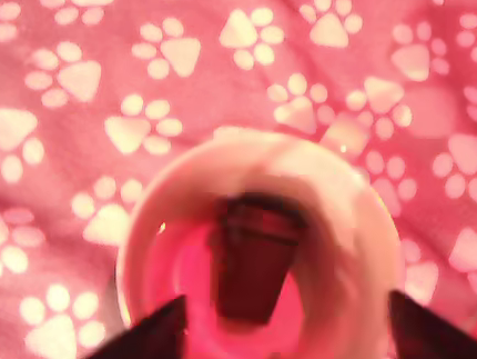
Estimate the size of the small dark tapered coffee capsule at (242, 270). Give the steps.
Real span ≈ 5.2 cm
Edge pixels: (224, 318), (272, 196)
Span in the image = sqrt((272 - 224)^2 + (318 - 196)^2) = 131 px
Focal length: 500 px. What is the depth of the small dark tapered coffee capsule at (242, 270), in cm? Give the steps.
Distance from the camera = focal length * real span / span in the image = 500 * 5.2 / 131 = 19.8 cm
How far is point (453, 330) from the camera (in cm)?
10.3
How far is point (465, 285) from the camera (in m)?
0.230
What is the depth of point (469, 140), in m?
0.249
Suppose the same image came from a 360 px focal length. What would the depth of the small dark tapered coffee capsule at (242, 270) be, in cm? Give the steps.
Distance from the camera = focal length * real span / span in the image = 360 * 5.2 / 131 = 14.3 cm
